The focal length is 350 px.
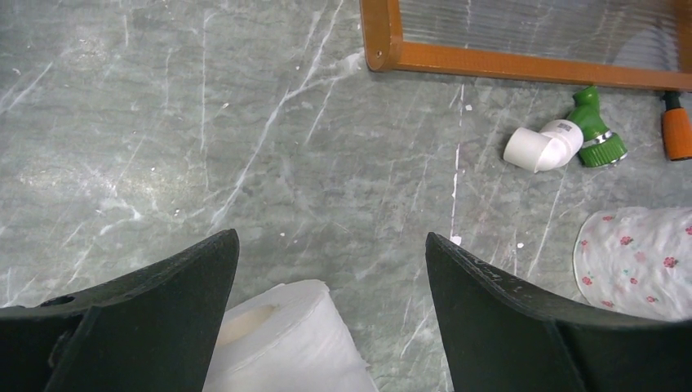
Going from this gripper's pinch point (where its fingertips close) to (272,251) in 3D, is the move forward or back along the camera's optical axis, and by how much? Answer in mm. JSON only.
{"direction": "forward", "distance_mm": 103}

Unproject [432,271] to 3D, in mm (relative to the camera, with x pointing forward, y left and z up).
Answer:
(141, -35, -29)

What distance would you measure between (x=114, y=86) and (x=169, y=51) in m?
0.042

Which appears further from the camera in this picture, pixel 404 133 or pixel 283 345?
pixel 404 133

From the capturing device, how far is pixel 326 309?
18.2 cm

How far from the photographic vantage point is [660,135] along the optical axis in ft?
1.475

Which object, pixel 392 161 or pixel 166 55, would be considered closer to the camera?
pixel 166 55

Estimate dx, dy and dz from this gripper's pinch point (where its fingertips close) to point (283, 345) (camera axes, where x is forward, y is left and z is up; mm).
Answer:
(6, 21, -48)

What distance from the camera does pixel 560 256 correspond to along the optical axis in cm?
36.4

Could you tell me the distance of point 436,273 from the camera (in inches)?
5.27

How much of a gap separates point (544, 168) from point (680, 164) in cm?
30.5

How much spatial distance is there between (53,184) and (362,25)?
0.245m

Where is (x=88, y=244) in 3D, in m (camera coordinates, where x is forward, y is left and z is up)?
(0.210, 0.155, -0.028)

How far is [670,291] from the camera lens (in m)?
0.294

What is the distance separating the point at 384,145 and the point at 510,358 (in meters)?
0.230

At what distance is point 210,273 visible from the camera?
11.6 centimetres

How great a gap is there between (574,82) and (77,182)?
1.444 ft

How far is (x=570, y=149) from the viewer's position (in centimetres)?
31.1

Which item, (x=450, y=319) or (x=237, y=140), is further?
(x=237, y=140)

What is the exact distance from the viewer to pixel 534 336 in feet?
0.223

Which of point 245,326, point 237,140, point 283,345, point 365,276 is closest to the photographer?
point 283,345

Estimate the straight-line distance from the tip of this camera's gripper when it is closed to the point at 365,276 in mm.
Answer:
139

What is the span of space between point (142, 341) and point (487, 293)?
0.269ft

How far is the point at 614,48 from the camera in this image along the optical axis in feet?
1.389

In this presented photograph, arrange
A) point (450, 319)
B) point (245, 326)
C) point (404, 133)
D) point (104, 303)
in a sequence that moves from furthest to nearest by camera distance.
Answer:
1. point (404, 133)
2. point (245, 326)
3. point (450, 319)
4. point (104, 303)

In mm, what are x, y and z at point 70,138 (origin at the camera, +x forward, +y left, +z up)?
(210, 166, 36)

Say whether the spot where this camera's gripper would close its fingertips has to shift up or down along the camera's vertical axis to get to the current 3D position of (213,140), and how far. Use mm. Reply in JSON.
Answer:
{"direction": "up", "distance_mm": 57}
